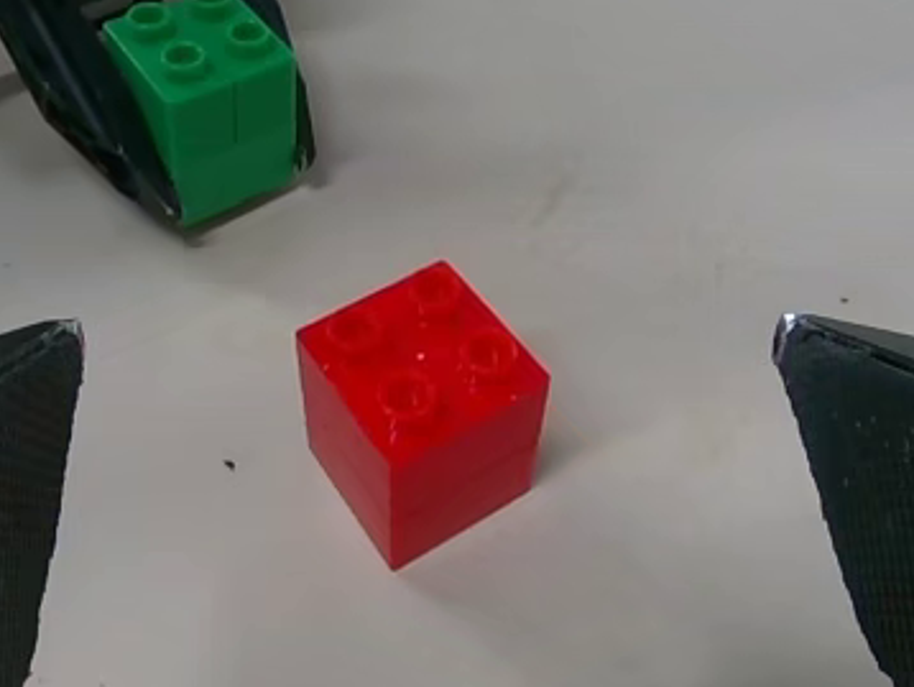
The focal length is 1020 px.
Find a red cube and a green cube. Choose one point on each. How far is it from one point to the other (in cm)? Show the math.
Red cube: at (425, 394), depth ≈ 15.3 cm
Green cube: at (208, 70), depth ≈ 20.7 cm
Gap in the image plane ≈ 7.0 cm
Depth gap = 20.7 - 15.3 = 5.4 cm
Total distance = sqrt(gap in the image plane^2 + depth gap^2) = sqrt(7.0^2 + 5.4^2) = 8.8 cm
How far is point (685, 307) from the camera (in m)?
0.206
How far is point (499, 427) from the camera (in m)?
0.156
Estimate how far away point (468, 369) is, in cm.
15.4
